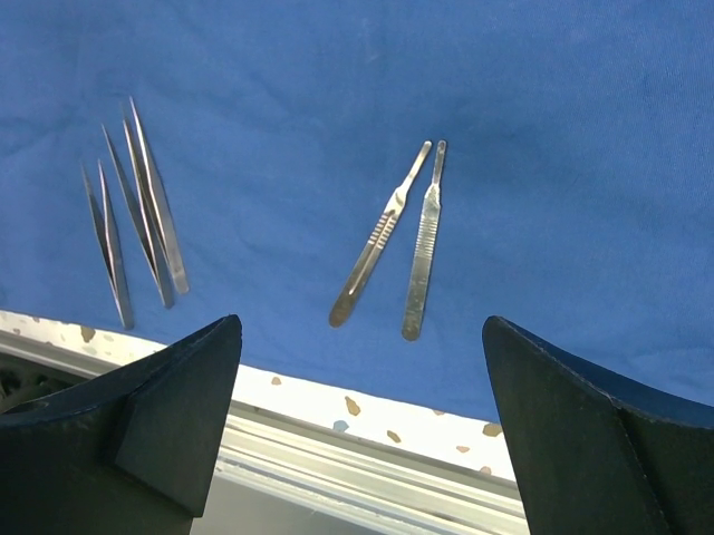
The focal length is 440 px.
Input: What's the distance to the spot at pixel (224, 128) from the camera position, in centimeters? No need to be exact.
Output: 25 centimeters.
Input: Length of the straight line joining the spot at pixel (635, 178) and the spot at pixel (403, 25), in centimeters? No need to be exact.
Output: 13 centimeters.
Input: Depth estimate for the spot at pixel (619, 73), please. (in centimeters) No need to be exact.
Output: 18 centimeters.
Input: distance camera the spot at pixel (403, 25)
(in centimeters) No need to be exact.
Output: 20 centimeters.
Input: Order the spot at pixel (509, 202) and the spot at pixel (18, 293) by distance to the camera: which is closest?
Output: The spot at pixel (509, 202).
